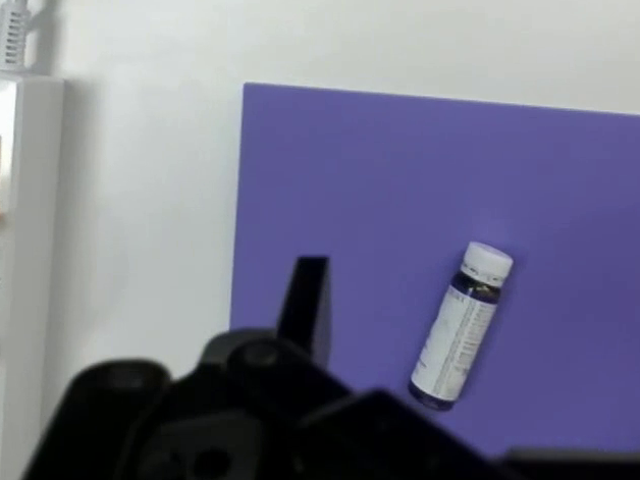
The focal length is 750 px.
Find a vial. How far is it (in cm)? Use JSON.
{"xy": [469, 305], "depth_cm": 34.4}
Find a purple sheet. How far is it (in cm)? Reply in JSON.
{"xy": [632, 203], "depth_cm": 35.5}
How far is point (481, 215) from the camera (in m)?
0.357
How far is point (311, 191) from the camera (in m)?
0.356
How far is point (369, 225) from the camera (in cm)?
35.8
